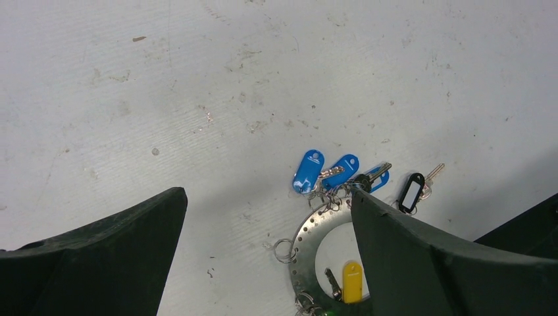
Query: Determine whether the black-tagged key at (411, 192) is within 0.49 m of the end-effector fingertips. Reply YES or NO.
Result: YES
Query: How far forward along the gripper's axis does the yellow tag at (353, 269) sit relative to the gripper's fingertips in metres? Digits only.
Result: 0.023
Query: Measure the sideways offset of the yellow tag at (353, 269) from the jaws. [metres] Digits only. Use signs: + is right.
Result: 0.087
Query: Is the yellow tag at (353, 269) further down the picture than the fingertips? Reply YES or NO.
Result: YES
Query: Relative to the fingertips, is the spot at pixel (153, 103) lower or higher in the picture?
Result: higher
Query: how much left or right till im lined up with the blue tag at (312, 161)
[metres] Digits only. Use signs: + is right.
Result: 0.041
